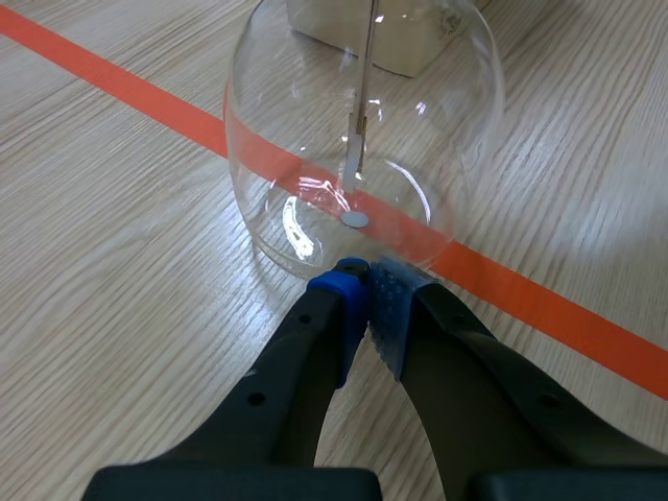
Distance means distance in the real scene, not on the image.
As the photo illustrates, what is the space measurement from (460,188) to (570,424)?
151 mm

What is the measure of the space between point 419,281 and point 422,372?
23 millimetres

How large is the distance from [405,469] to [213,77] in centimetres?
22.3

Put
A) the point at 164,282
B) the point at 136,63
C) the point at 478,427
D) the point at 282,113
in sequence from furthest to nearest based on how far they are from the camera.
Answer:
the point at 136,63, the point at 282,113, the point at 164,282, the point at 478,427

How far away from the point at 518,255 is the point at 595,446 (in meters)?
0.133

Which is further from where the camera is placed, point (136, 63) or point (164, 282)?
point (136, 63)

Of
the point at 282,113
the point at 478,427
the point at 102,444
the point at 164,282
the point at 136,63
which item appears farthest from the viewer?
the point at 136,63

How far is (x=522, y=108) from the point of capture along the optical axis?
232 millimetres

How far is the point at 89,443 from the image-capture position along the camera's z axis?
0.135m

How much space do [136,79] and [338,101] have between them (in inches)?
4.63

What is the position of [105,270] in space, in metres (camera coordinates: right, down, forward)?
(-0.096, 0.005, 0.169)

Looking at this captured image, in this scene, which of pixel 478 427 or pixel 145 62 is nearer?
pixel 478 427

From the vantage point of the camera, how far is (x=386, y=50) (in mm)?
243

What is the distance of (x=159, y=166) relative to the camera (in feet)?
0.654

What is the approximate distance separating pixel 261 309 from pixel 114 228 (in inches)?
3.08

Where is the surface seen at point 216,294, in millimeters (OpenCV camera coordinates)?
(-49, 14, 165)

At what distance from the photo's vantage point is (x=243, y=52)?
248 mm

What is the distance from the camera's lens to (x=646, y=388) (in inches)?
5.90

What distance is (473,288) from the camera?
0.556ft

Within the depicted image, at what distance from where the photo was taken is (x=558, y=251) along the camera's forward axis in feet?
0.593

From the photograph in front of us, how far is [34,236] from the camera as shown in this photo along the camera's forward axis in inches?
6.94

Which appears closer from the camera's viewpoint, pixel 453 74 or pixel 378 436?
pixel 378 436

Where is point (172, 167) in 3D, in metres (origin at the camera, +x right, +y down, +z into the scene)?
(-0.080, -0.045, 0.199)
